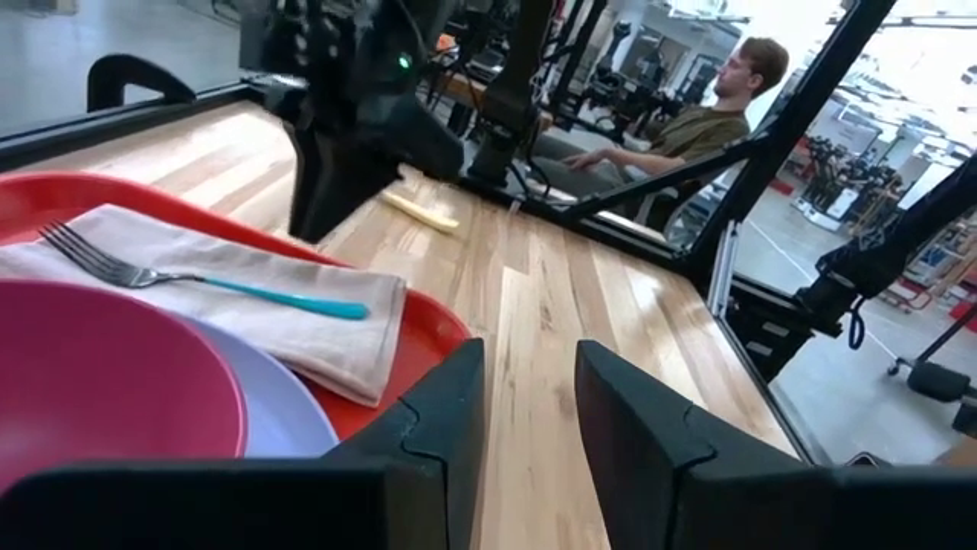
Left or right: which direction should I push the beige napkin near (338, 350) to close its gap with the photo's centre line?
Answer:
Right.
A gripper heading camera-right to come level with the fork near (107, 268) halts here. Which error is this, stopped short or overshot?
Answer:
Overshot.
